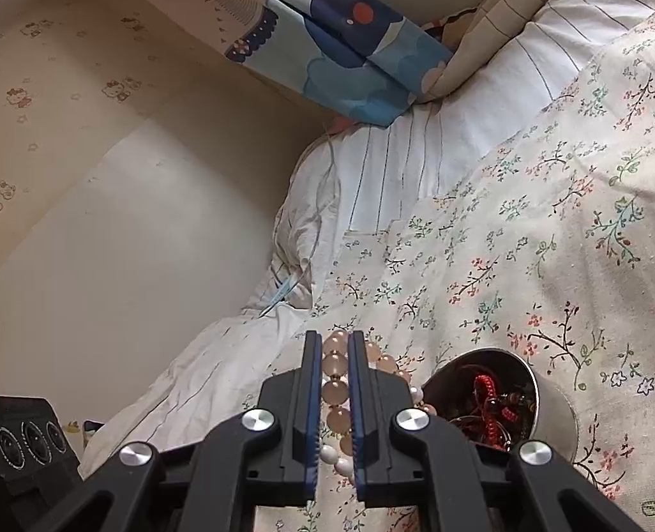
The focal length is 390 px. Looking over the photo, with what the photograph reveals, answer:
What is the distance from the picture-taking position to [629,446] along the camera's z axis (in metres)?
0.13

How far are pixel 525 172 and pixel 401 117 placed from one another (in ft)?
1.75

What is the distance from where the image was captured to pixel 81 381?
73.0cm

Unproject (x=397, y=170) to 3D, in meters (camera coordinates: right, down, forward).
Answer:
(0.136, -0.185, 0.740)

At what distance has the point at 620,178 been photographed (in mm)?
200

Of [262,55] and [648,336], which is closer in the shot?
[648,336]

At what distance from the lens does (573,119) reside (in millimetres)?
329

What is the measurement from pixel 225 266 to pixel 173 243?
0.481 ft

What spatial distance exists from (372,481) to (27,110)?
1.30m

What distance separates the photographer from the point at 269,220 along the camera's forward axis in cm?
107.8

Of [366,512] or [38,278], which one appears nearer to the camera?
[366,512]

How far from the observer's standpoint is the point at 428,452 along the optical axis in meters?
0.07

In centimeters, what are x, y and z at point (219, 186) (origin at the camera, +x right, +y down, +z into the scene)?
(-30.2, -22.1, 105.6)

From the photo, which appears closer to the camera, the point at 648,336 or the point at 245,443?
the point at 245,443

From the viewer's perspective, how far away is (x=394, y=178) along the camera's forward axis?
0.74 metres

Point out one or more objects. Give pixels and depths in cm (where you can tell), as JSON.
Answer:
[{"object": "bowl", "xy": [557, 396], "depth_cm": 17.6}, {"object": "pink bead bracelet", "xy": [336, 389]}]

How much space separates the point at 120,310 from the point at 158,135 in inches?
20.57

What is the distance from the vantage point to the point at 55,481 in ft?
0.39
